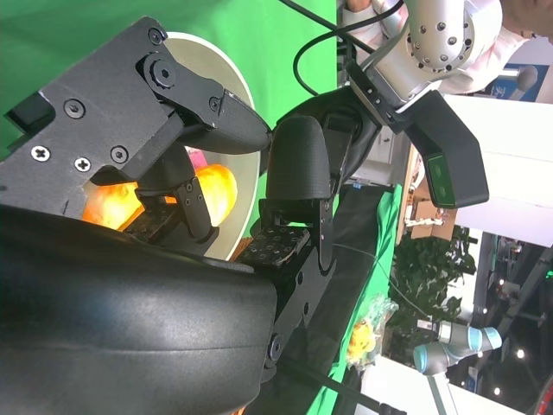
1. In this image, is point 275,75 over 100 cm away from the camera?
no
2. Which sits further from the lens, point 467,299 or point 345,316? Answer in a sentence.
Of point 345,316 and point 467,299, the more distant from the viewpoint is point 467,299.
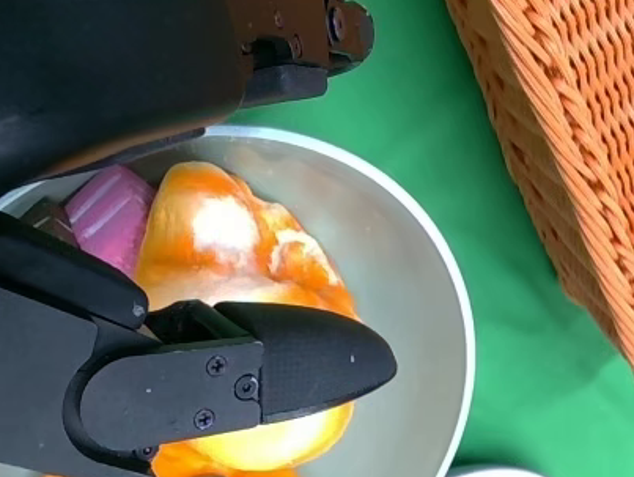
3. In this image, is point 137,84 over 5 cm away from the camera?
yes
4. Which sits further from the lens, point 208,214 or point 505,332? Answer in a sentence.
Of point 505,332 and point 208,214, the more distant from the viewpoint is point 505,332.
